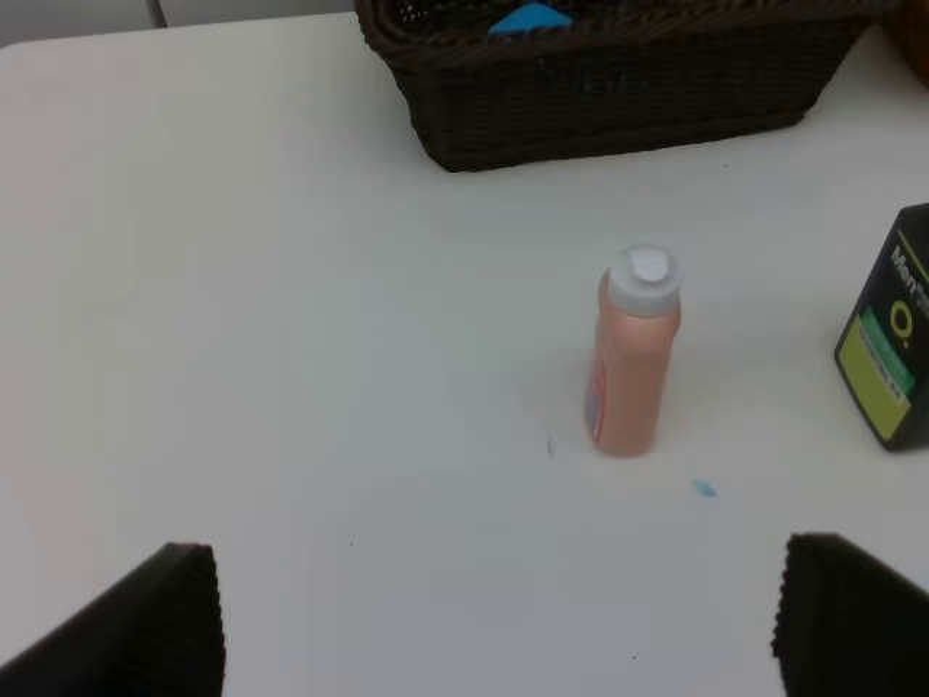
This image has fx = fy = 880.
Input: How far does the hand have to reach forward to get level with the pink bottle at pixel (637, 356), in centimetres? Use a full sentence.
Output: Looking down the gripper's axis, the fingertips are behind the pink bottle at pixel (637, 356) by 22.5 centimetres.
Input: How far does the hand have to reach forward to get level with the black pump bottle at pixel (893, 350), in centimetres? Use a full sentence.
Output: Looking down the gripper's axis, the fingertips are behind the black pump bottle at pixel (893, 350) by 25.5 centimetres.
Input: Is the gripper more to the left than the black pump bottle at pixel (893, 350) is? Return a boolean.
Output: True
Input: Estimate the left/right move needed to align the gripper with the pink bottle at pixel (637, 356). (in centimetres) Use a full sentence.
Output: To be in line with the pink bottle at pixel (637, 356), the fingertips should slide 6.5 centimetres to the right.
